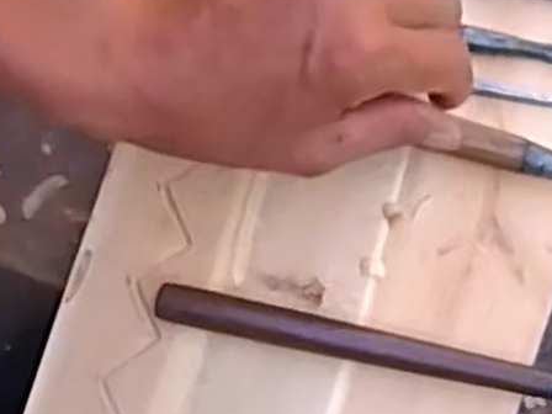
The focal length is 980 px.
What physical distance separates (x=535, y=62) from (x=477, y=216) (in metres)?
0.082

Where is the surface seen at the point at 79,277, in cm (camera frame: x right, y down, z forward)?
(-8.8, 3.2, 43.3)

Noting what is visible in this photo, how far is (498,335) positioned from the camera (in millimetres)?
433

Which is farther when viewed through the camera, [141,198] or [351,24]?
[141,198]

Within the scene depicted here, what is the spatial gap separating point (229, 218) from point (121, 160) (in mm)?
57

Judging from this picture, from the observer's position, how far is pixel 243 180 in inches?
17.55

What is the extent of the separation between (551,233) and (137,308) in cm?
19.0

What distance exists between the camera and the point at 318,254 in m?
0.439

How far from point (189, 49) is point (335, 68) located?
0.183ft

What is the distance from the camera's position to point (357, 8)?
34.3 cm

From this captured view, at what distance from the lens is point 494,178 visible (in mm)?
450

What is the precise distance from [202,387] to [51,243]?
0.445 ft

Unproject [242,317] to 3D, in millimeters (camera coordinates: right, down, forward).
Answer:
(-15, 47, 416)

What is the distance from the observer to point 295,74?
34.3 centimetres

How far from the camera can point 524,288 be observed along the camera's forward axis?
0.439 m

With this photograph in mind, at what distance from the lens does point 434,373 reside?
16.46 inches

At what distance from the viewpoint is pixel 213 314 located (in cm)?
41.6

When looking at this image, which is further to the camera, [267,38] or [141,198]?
[141,198]

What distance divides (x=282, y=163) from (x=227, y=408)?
0.112m

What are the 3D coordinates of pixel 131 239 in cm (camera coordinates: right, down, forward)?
(-6.6, 1.5, 43.9)
